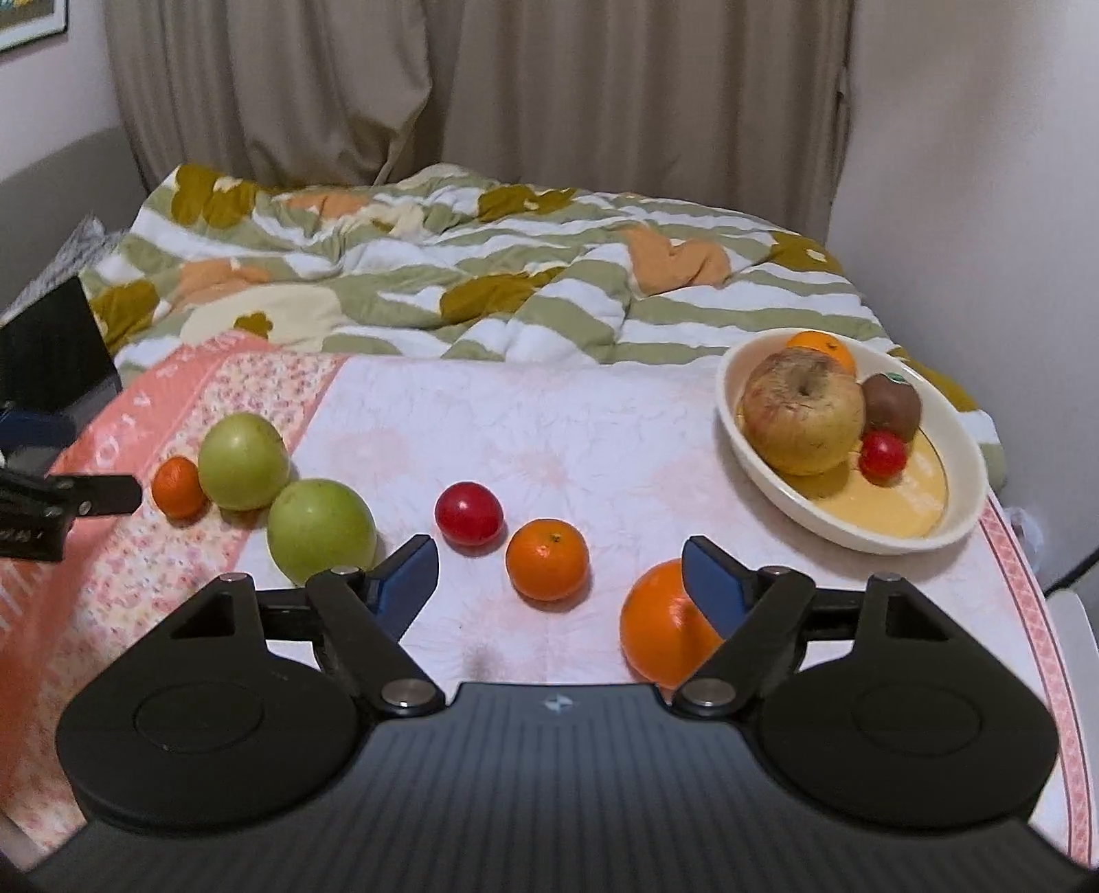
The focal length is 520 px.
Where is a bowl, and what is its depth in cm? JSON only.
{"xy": [959, 454], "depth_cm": 27.3}
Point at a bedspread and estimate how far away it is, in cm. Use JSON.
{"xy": [448, 262], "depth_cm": 88.1}
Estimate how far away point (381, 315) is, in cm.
72.5
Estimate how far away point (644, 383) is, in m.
0.347
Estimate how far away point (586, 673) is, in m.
0.199
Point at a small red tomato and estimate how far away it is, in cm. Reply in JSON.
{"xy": [467, 510], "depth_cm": 23.6}
